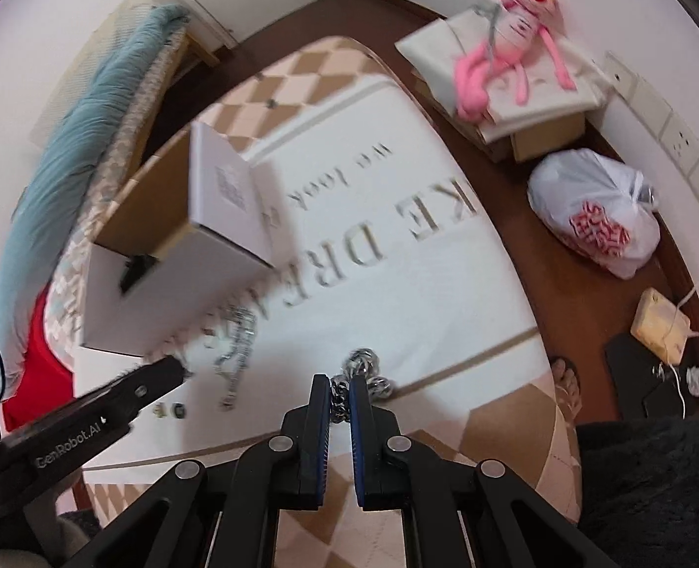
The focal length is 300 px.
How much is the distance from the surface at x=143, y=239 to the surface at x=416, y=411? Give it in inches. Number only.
11.9

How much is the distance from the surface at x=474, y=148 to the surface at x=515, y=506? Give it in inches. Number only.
31.2

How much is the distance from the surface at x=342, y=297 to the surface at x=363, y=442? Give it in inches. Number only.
4.4

